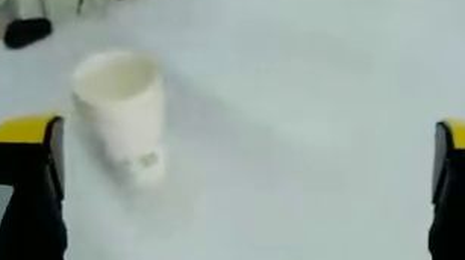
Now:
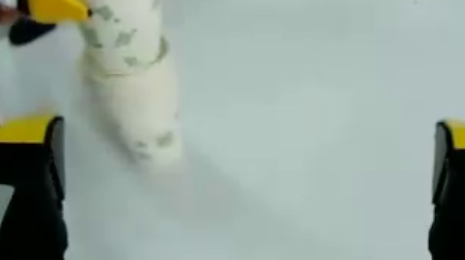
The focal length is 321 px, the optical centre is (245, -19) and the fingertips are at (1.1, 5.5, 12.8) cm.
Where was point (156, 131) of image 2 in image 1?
[140, 150]
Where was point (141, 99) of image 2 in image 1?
[129, 121]
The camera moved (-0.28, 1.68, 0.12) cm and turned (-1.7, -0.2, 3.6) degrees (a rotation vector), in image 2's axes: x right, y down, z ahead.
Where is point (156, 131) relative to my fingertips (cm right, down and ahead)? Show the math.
Match in image 1: (140, 150)
Lens distortion: too large to triangulate
Depth ≈ 22.5 cm
Right of the camera ≈ -7.0 cm
Down from the camera ≈ 11.8 cm
From the fingertips = (right, down, depth) − fingertips = (-7.0, 11.8, 22.5) − (1.1, 5.5, 12.8) = (-8.1, 6.3, 9.7) cm
Would closing now pinch that exact spot? no
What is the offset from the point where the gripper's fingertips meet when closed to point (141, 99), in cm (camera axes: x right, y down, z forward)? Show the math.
Match in image 1: (129, 121)
Lens distortion: too large to triangulate
Depth ≈ 20.8 cm
Right of the camera ≈ -7.3 cm
Down from the camera ≈ 8.3 cm
From the fingertips = (right, down, depth) − fingertips = (-7.3, 8.3, 20.8) − (1.1, 5.5, 12.8) = (-8.4, 2.8, 8.0) cm
Would closing now pinch that exact spot? no
